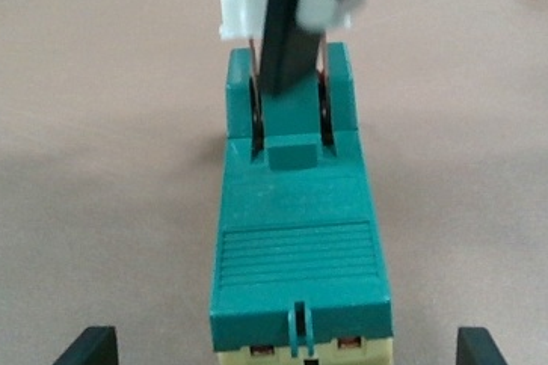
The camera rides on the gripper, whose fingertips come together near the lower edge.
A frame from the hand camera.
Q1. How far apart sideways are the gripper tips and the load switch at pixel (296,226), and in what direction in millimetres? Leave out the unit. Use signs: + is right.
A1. +3

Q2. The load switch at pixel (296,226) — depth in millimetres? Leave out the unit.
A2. 154

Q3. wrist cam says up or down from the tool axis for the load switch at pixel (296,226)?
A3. up

